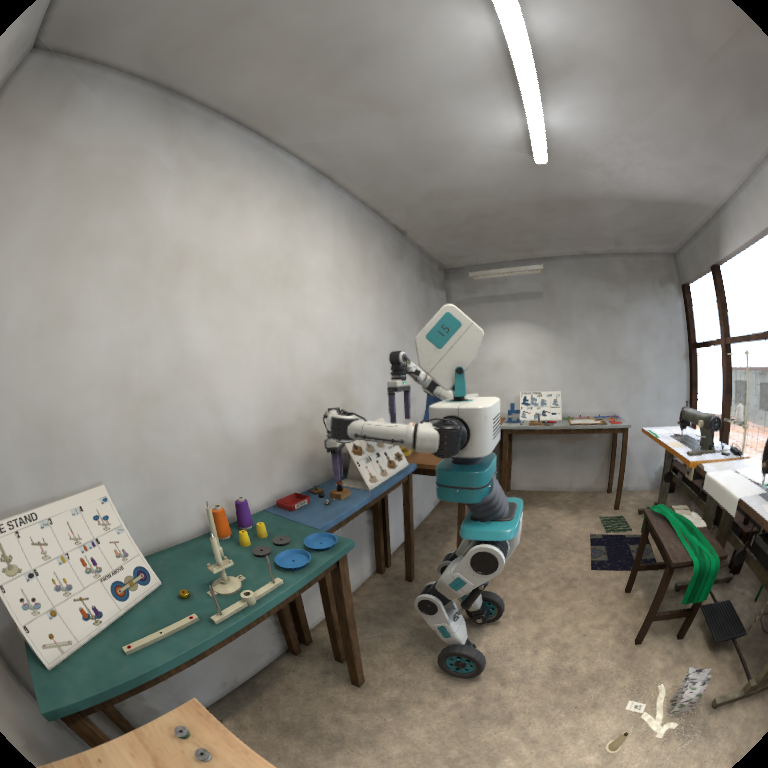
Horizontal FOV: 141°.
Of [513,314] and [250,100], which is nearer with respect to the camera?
[250,100]

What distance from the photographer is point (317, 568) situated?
733 millimetres

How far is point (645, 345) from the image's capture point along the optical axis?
7.574ft

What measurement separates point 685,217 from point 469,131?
6.456 feet

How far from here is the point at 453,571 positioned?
93.6 cm

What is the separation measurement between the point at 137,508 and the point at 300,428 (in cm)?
77.8

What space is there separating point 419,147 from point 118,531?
192.4 cm

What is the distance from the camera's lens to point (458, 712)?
27.67 inches

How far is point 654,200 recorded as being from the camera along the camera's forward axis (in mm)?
1313

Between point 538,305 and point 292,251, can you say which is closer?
point 292,251

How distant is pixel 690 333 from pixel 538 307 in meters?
1.703

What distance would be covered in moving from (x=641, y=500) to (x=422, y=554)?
220.8cm

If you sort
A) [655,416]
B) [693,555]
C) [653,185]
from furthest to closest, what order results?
[655,416] > [653,185] > [693,555]

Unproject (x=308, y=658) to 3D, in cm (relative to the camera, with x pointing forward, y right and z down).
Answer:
(104.3, -35.7, 129.8)

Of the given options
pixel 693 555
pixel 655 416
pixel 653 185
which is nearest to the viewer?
pixel 693 555

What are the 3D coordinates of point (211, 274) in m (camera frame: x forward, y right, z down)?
(0.938, -0.607, -0.386)

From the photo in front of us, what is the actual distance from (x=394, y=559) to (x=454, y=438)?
1.583m

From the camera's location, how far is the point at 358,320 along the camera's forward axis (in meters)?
1.772

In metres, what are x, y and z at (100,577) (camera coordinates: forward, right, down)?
(0.401, -0.649, 0.443)

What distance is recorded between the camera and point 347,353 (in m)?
1.671

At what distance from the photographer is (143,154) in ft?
2.009

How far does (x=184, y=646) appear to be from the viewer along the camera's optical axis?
37.1cm

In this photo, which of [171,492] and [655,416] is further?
[655,416]
